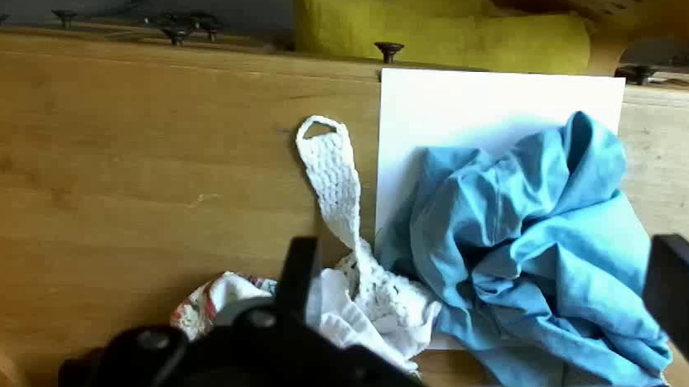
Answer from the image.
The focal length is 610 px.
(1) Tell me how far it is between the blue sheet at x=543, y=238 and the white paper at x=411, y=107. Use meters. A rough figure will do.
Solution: 0.16m
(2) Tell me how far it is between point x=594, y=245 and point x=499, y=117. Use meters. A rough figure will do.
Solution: 0.14m
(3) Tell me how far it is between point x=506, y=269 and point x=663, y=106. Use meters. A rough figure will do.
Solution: 0.21m
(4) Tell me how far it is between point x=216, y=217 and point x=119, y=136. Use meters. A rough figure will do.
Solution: 0.11m
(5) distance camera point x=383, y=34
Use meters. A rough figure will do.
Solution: 0.77m
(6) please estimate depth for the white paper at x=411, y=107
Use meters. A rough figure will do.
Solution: 0.54m
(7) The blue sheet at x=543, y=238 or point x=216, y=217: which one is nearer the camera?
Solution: The blue sheet at x=543, y=238
